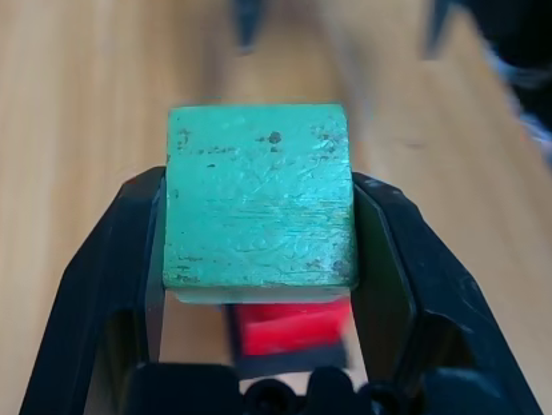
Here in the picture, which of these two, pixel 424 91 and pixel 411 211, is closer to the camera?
pixel 411 211

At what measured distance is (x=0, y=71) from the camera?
0.297 m

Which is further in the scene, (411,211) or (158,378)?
(411,211)

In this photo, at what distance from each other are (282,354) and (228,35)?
0.200 m

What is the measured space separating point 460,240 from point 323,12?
174mm

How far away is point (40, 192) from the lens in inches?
9.98

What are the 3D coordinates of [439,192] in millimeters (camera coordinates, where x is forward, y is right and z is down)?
(267, 79, -8)

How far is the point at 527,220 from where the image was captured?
0.261 m

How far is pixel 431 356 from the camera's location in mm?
85

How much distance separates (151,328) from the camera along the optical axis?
84 mm

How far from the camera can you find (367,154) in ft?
0.911

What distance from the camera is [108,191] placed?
0.842 feet

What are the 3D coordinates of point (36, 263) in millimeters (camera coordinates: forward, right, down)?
(233, -109, 26)

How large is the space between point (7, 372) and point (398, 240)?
0.181 meters

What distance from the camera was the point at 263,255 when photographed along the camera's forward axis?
106 millimetres

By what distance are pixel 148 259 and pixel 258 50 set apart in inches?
9.97

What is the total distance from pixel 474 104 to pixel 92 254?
263 mm

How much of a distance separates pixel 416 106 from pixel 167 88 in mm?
140

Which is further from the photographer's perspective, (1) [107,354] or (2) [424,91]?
(2) [424,91]

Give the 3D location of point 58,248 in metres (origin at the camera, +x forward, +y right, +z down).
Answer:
(0.238, -0.101, 0.019)

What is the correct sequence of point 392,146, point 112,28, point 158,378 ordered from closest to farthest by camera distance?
point 158,378 → point 392,146 → point 112,28

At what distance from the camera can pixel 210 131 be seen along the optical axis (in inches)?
4.46

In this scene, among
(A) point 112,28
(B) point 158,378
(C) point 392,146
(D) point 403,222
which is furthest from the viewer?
(A) point 112,28
